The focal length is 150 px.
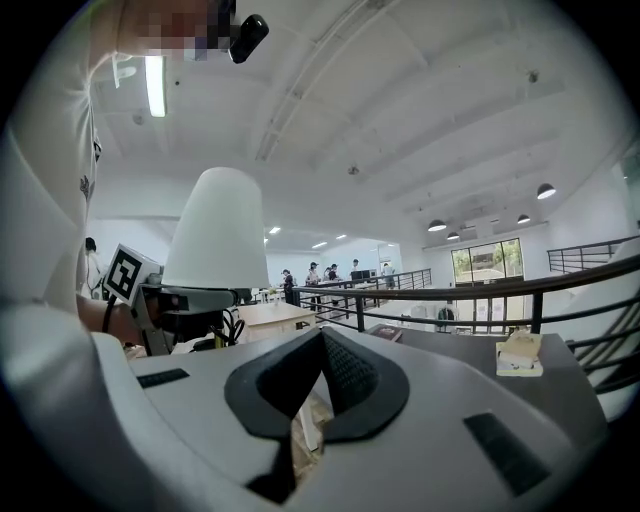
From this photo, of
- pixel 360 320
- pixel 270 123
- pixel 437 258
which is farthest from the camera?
pixel 437 258

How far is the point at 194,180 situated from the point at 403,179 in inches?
197.56

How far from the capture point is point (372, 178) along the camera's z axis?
3794 millimetres

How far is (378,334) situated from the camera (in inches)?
34.93

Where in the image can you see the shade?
(215, 230)

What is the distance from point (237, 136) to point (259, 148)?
451 mm

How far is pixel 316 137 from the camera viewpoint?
2.451 meters

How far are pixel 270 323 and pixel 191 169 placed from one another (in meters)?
2.895

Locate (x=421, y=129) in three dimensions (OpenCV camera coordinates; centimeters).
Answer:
(198.0, -248.0, 213.4)

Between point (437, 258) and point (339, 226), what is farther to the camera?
point (437, 258)

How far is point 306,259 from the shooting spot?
6.272 m

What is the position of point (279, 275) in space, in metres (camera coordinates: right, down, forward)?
(-1.768, 0.886, 6.172)

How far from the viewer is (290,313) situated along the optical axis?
188.1cm

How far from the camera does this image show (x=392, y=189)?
4299 mm

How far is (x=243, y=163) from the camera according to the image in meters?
2.455

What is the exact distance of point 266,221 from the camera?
2.759 meters

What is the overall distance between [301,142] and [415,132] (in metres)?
2.310

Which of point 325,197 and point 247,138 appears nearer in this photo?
point 247,138
